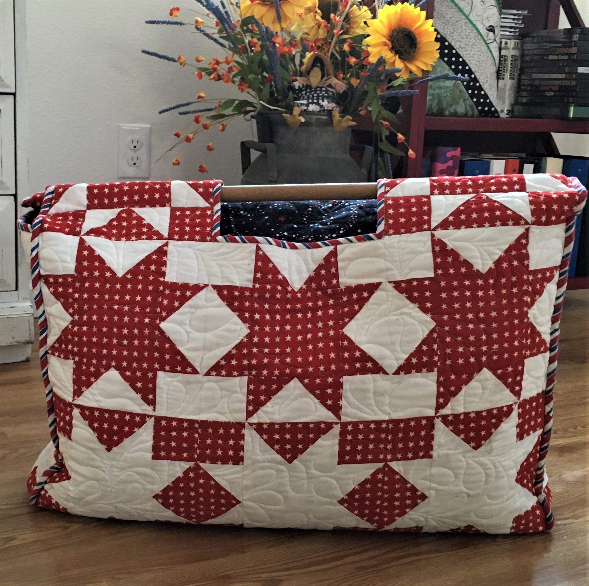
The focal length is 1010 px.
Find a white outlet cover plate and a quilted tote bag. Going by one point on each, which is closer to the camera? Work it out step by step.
White outlet cover plate: at (128, 151), depth ≈ 208.0 cm
Quilted tote bag: at (304, 356), depth ≈ 125.1 cm
Comparison: 125.1 < 208.0
Answer: quilted tote bag
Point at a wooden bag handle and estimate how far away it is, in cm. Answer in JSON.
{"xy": [298, 192], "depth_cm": 132.3}
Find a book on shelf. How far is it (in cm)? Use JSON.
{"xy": [502, 76], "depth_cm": 212.7}
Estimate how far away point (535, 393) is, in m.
1.283
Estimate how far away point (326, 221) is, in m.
1.305
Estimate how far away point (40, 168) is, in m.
2.021
